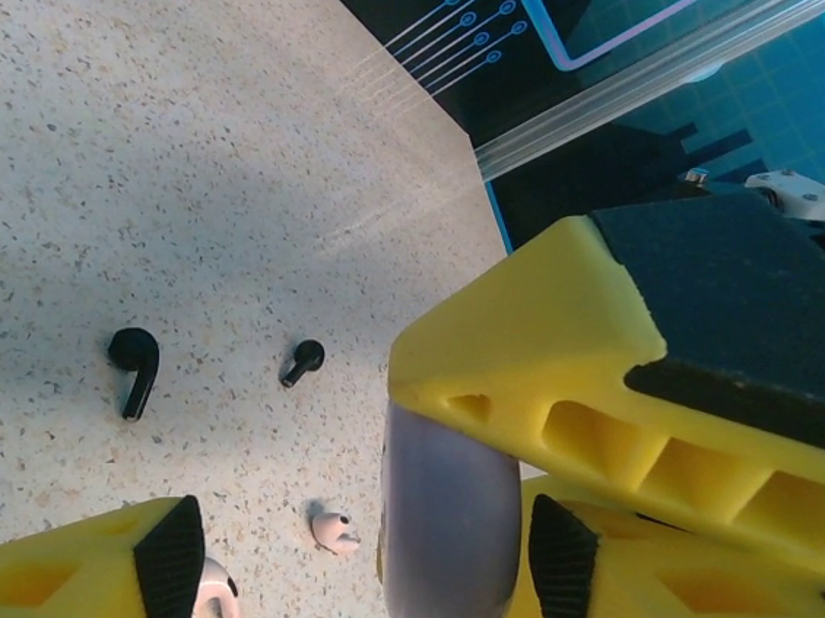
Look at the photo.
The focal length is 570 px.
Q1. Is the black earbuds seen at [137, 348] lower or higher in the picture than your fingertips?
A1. Higher.

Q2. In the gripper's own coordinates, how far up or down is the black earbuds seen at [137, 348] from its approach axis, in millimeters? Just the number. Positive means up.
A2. -27

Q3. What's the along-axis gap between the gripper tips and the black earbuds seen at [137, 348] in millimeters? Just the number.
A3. 104

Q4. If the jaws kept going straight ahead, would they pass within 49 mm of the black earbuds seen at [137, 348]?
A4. No.

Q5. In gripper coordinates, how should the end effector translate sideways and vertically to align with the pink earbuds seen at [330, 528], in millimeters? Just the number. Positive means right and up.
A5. [-16, -122]

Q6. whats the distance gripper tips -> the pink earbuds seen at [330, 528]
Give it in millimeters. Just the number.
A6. 167

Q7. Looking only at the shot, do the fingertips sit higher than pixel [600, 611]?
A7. Yes.

